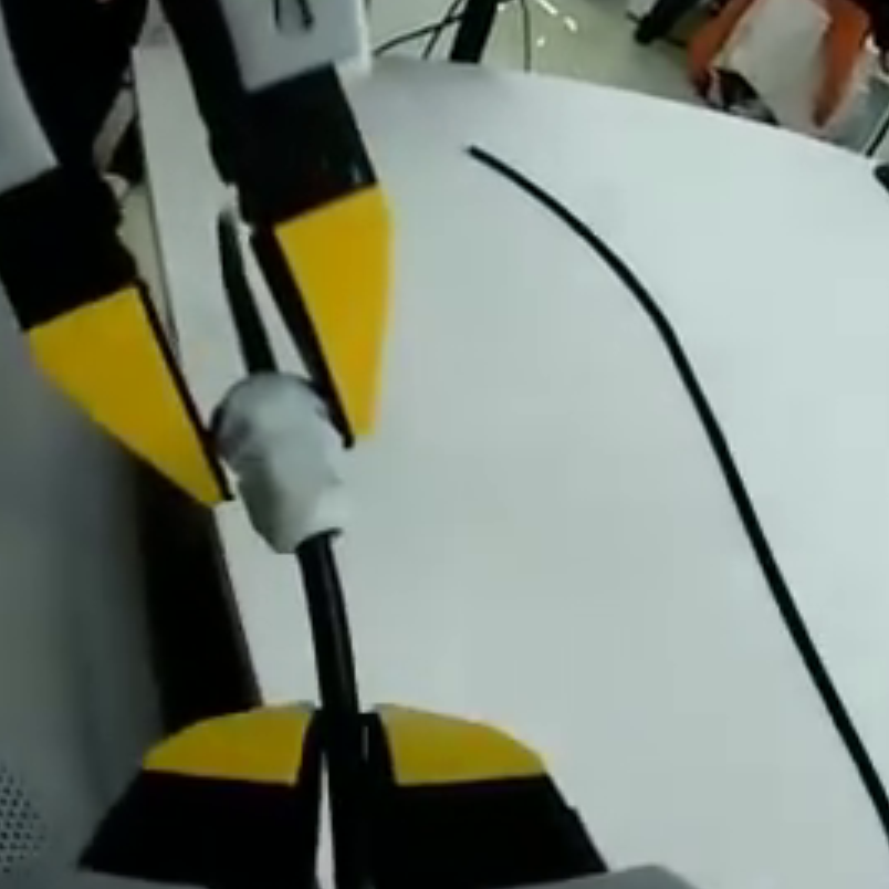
(1) I'm curious how long the gland is.
(A) 3.1cm
(B) 0.9cm
(C) 1.7cm
Solution: A
(2) Estimate the gland's real width, not how big it looks in the image. Measure in cm.
Solution: 2.0cm
